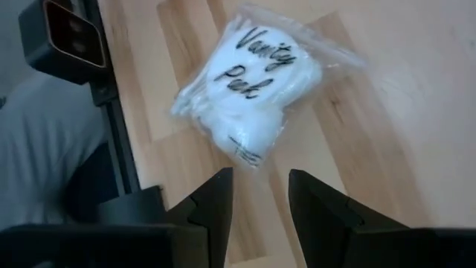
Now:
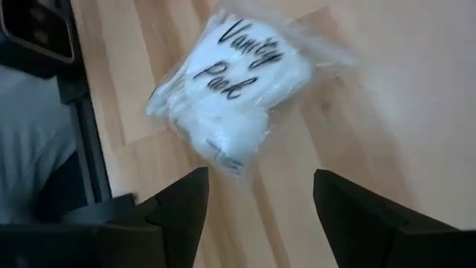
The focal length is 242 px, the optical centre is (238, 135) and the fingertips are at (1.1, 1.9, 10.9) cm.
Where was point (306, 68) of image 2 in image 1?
[318, 70]
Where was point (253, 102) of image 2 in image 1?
[269, 101]
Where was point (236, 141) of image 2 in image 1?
[255, 136]
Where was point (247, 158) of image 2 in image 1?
[264, 151]
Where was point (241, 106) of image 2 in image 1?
[258, 105]
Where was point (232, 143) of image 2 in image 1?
[251, 138]
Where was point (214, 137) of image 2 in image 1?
[234, 133]
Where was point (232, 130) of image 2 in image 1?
[251, 127]
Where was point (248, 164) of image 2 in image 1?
[266, 156]
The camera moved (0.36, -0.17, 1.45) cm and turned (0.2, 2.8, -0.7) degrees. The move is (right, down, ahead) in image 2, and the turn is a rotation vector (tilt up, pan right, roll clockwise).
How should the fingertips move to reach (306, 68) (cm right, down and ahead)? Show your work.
Match in image 1: (318, 70)
Lens distortion: small
With the camera's turn undone = (318, 70) rotated by (-0.2, -2.8, 0.7) degrees = (306, 73)
Disparity in y = 73 - 68 = 5 px, too small to triangulate
Depth ≈ 12.4 cm
Right of the camera = (x - centre x) * depth / focal length = (306 - 238) * 12.4 / 242 = 3.5 cm
Down from the camera = (y - centre y) * depth / focal length = (68 - 135) * 12.4 / 242 = -3.4 cm
Offset = (right, down, depth) - fingertips = (3.5, -3.4, 12.4) - (1.1, 1.9, 10.9) = (2.4, -5.3, 1.5) cm
Between the fingers? no
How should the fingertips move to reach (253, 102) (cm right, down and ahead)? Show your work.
Match in image 1: (269, 101)
Lens distortion: small
With the camera's turn undone = (269, 101) rotated by (-0.2, -2.8, 0.7) degrees = (257, 102)
Disparity in x = 257 - 253 = 4 px, too small to triangulate
Depth ≈ 12.0 cm
Right of the camera = (x - centre x) * depth / focal length = (253 - 238) * 12.0 / 242 = 0.7 cm
Down from the camera = (y - centre y) * depth / focal length = (102 - 135) * 12.0 / 242 = -1.6 cm
Offset = (right, down, depth) - fingertips = (0.7, -1.6, 12.0) - (1.1, 1.9, 10.9) = (-0.4, -3.5, 1.1) cm
Between the fingers? no
